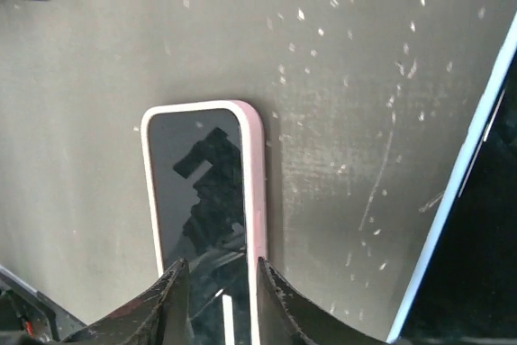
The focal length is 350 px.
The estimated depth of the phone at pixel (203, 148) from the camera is 0.169 m.
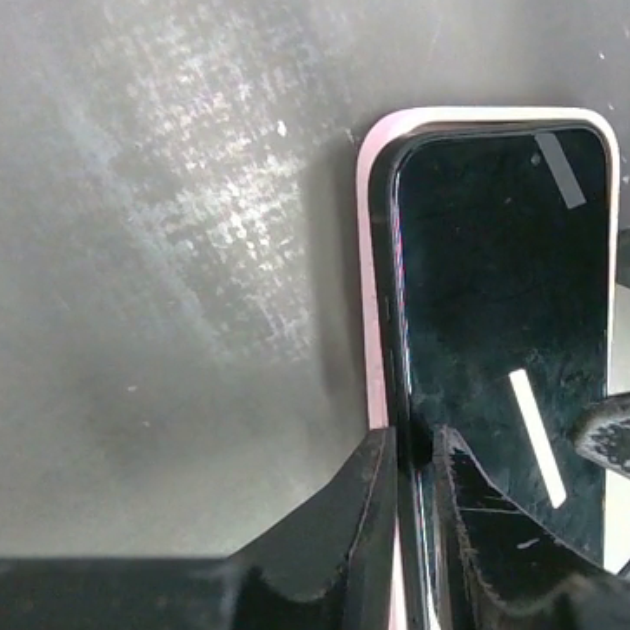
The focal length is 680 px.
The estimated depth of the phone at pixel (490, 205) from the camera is 0.146 m.
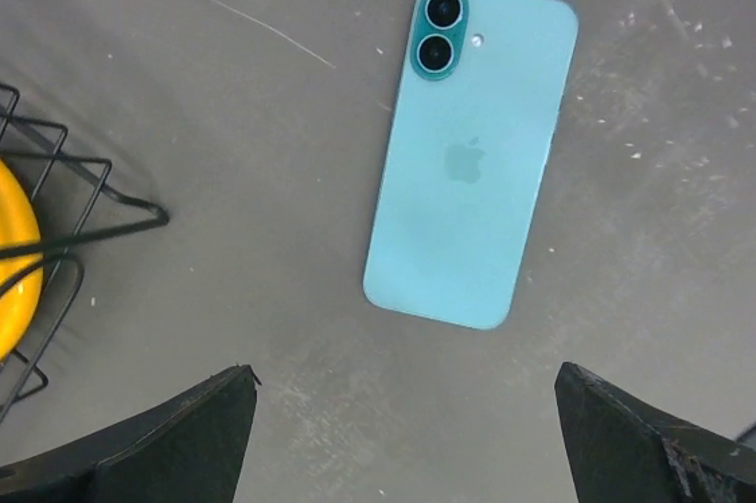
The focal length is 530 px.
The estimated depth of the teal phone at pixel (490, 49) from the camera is 0.225 m.
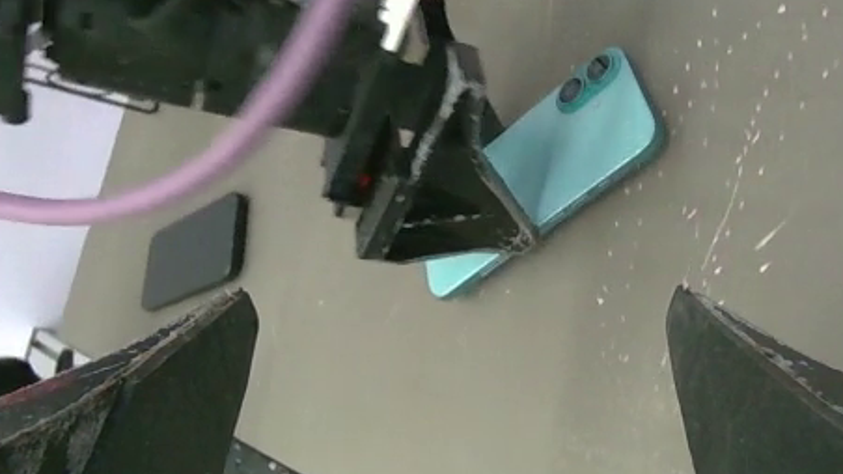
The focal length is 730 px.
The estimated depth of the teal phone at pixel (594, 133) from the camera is 0.342 m.
